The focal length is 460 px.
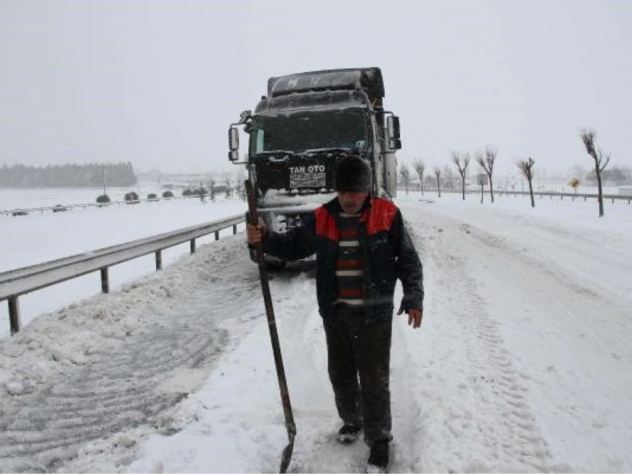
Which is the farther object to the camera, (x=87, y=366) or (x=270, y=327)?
(x=87, y=366)

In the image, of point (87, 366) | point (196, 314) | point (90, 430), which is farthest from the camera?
point (196, 314)

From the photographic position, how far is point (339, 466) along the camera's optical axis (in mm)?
3041

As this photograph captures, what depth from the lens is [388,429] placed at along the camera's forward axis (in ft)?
10.00

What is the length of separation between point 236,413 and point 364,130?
5919 millimetres

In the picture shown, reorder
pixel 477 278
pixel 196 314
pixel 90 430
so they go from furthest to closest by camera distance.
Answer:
1. pixel 477 278
2. pixel 196 314
3. pixel 90 430

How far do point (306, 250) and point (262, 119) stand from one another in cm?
608

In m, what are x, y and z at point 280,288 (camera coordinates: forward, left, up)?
(7.96, 0.62, -0.90)

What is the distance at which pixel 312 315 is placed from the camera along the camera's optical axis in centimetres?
626

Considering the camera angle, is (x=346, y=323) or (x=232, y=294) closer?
(x=346, y=323)

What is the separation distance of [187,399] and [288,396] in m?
1.16

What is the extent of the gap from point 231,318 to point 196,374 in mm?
1854

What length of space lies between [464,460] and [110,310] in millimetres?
5144

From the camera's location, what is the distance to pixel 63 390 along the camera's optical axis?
172 inches

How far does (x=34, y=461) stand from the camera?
323 cm

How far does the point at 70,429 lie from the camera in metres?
3.66

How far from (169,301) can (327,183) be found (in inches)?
129

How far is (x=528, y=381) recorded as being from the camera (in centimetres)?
412

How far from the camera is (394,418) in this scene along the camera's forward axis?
3586 millimetres

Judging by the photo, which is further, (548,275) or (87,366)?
(548,275)

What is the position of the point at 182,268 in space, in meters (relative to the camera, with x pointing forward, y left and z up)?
(9.55, 2.78, -0.66)

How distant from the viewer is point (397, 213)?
297cm

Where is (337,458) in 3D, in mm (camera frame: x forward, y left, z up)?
(3119, -150, -1511)
